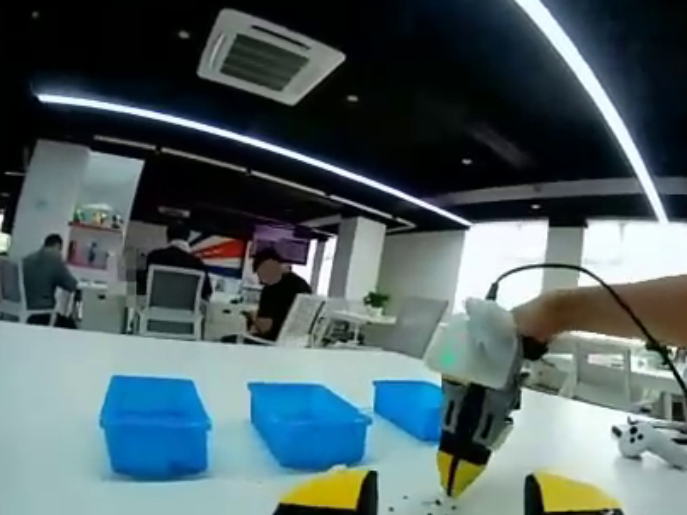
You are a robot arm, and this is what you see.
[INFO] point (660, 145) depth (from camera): 215 cm
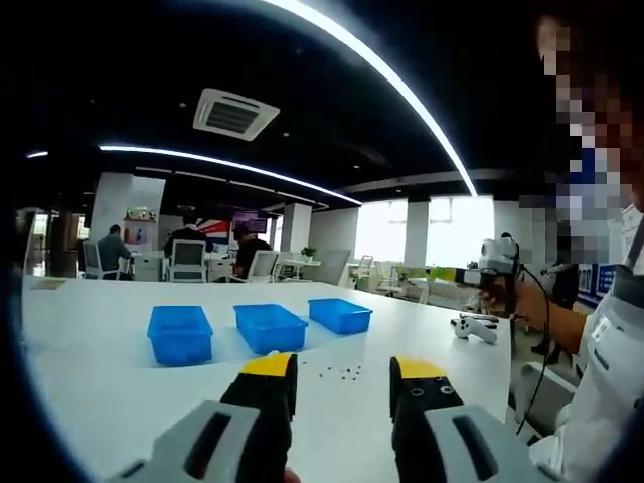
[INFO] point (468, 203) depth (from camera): 385 cm
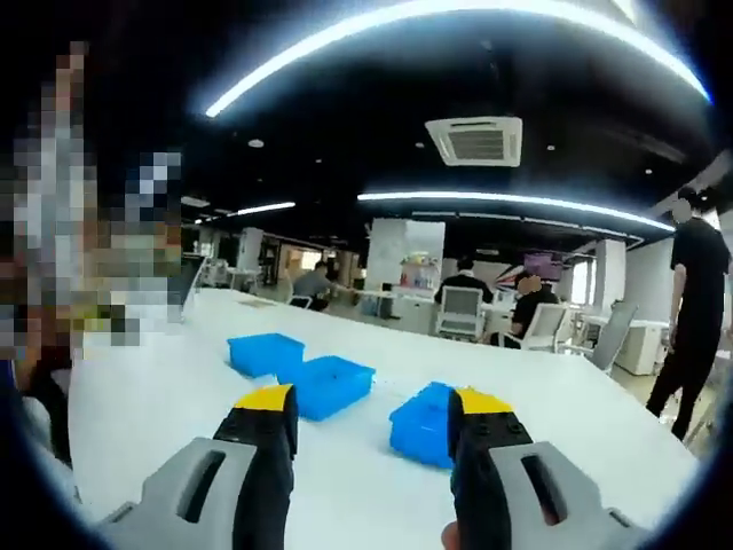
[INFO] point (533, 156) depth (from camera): 203 cm
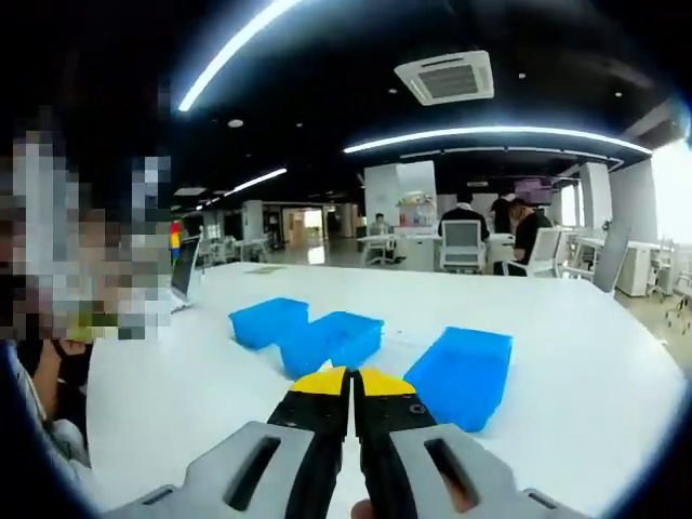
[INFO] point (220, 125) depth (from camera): 248 cm
